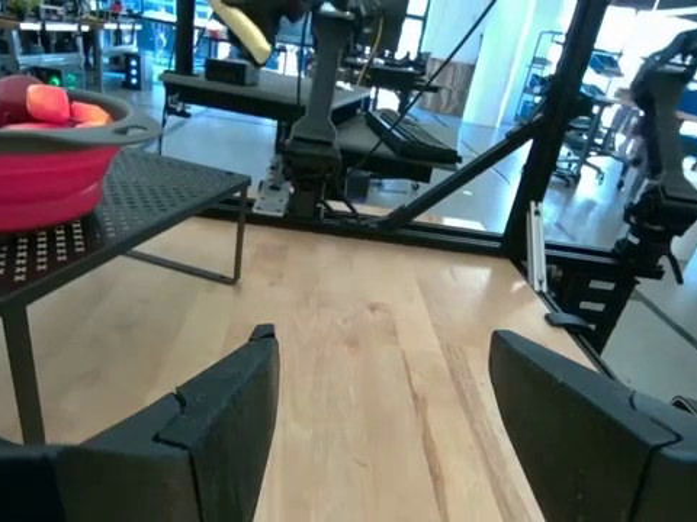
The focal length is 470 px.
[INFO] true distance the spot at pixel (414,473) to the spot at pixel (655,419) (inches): 12.9
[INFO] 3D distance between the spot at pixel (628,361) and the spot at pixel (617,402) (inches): 96.5
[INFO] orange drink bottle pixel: can't see any orange drink bottle
